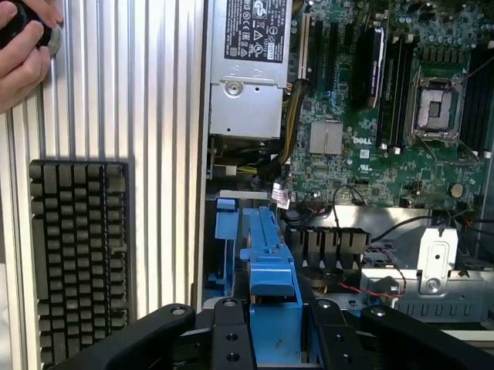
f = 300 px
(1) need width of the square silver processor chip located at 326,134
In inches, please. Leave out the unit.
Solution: 1.7
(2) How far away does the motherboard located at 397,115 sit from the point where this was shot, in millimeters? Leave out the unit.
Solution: 411
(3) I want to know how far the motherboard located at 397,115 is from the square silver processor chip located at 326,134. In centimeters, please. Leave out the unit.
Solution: 9.9
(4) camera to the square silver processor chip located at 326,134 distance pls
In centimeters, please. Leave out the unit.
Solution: 41.6
